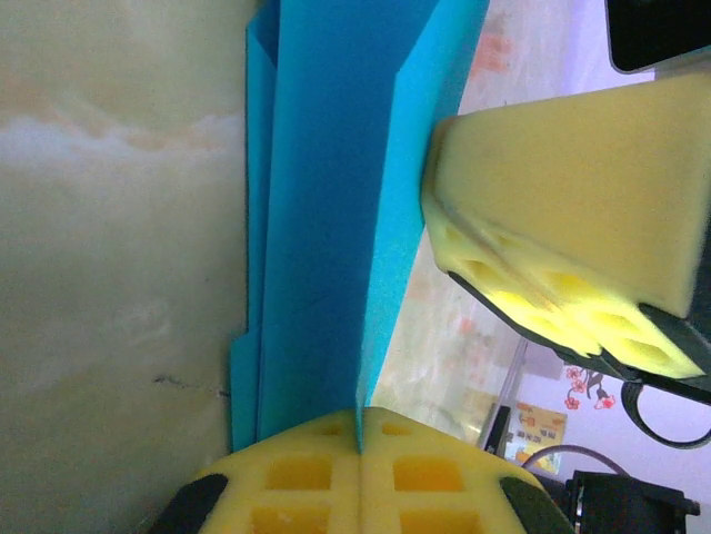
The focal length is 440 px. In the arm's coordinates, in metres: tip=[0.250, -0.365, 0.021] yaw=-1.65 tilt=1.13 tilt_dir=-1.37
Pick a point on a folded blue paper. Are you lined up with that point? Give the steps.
Folded blue paper: at (332, 224)
Spot straight below the gripper: (321, 392)
Gap right in the image ≈ -0.022 m (measured in the arm's xy plane; from this camera angle, the point appears right of the landing spot)
Gap up in the image ≈ 0.042 m
Image right, in the arm's axes = (cos(yaw), sin(yaw)) = (cos(-1.65), sin(-1.65)) = (-0.079, -0.997)
Image up, in the arm's axes = (-sin(yaw), cos(yaw)) = (0.997, -0.079)
Move = gap right · image right + gap up · image up = -0.022 · (-0.079, -0.997) + 0.042 · (0.997, -0.079) = (0.044, 0.019) m
Goal = tip + move = (0.250, -0.365) + (0.044, 0.019) = (0.294, -0.346) m
Distance to move = √(0.044² + 0.019²) = 0.048 m
Lined up (within 0.02 m)? 0.048 ≥ 0.02, so no
